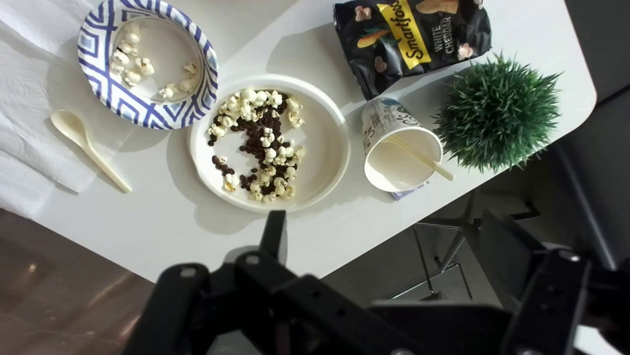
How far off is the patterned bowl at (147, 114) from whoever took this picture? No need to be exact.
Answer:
That's 45 cm.
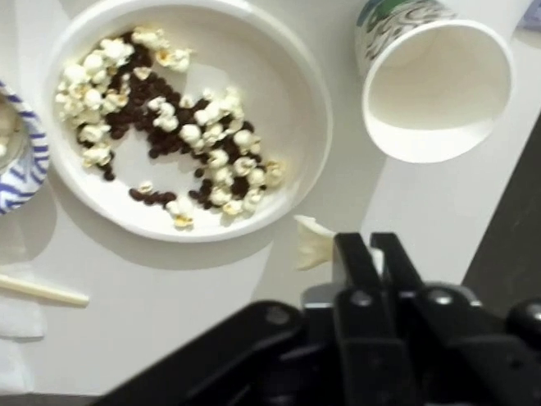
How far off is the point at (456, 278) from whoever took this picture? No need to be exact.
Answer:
That's 59 cm.
